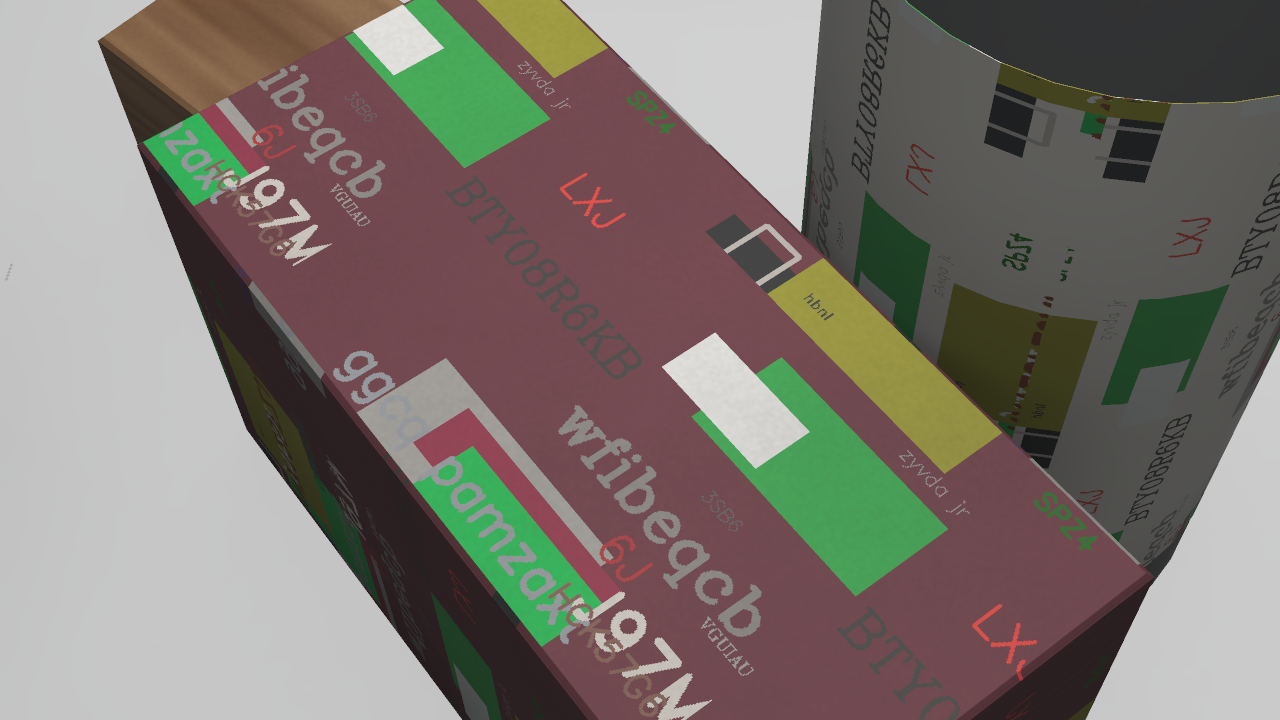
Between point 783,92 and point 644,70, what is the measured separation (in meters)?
0.03

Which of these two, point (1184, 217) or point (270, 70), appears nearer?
point (1184, 217)

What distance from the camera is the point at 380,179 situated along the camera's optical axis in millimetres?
245

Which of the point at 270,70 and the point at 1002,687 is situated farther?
the point at 270,70

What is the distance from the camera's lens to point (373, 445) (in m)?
0.22

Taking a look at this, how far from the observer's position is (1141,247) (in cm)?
20.1

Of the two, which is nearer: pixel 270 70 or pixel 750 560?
pixel 750 560

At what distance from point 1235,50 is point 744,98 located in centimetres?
18.5

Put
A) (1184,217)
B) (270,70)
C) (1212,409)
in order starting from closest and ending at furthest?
(1184,217) < (1212,409) < (270,70)

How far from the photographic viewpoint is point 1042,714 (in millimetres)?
225

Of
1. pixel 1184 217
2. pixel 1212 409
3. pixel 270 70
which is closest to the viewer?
pixel 1184 217

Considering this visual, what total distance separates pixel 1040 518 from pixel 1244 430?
112 mm

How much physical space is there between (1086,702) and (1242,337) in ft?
0.17

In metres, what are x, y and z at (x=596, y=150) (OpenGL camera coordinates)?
(-0.006, 0.029, -0.247)

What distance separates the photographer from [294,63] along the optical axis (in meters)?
0.26

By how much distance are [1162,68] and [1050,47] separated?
1.1cm

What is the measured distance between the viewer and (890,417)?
0.22 meters

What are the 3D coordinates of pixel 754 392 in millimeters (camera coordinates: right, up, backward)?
(14, -4, -225)

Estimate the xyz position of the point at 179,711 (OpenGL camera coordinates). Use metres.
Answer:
(-0.073, -0.056, -0.285)

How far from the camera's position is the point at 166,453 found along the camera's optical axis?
312 mm

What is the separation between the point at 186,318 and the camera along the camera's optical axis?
1.076 feet

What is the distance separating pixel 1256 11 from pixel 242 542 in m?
0.19

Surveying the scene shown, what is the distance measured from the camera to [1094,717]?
0.925 feet
